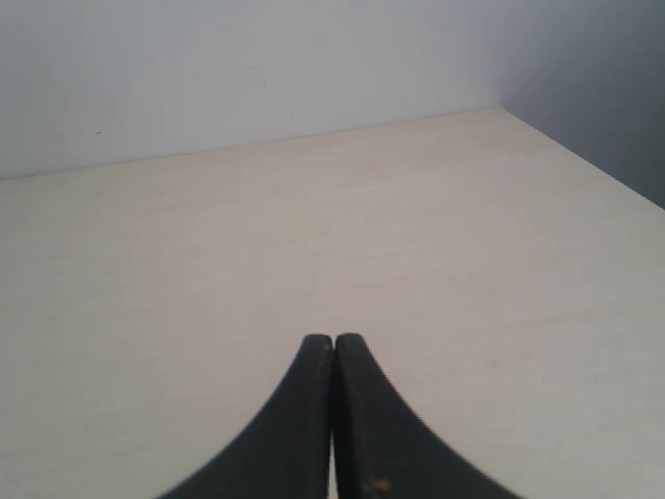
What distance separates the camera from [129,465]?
0.30m

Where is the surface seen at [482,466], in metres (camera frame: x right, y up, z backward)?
(0.085, -0.132, -0.290)

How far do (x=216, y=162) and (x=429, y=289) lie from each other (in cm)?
33.7

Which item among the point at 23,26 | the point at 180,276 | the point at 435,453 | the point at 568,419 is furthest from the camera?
the point at 23,26

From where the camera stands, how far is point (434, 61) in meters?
0.66

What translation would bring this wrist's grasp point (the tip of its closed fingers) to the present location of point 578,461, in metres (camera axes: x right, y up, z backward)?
(0.139, -0.097, -0.169)

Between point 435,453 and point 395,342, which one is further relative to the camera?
point 395,342

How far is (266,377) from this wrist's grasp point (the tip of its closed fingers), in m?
0.24

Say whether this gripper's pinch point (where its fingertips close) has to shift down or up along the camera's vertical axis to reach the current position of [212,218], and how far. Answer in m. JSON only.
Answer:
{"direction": "up", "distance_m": 0.043}

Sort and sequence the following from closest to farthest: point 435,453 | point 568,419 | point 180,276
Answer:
point 435,453, point 568,419, point 180,276

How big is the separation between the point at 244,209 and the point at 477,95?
0.37m

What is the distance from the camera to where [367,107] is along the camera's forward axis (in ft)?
2.22

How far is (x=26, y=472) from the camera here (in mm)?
304

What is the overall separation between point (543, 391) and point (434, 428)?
0.08m

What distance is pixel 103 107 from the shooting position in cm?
61.0

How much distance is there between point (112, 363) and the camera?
0.37 meters

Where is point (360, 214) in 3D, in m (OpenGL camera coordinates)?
(0.029, 0.016, -0.515)

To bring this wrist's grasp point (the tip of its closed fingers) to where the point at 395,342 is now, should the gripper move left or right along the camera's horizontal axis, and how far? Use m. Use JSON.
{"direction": "right", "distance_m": 0.047}

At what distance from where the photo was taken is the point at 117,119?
62.1cm

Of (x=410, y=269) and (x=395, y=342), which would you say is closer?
(x=395, y=342)

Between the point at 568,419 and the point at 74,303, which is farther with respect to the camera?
the point at 74,303

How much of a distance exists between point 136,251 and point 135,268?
28 mm

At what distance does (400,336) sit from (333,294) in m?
0.07

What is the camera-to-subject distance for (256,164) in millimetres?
622

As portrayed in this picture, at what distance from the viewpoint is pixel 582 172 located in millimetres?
562

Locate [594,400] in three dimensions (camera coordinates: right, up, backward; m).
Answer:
(0.164, -0.106, -0.322)

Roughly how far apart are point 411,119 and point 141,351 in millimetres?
474
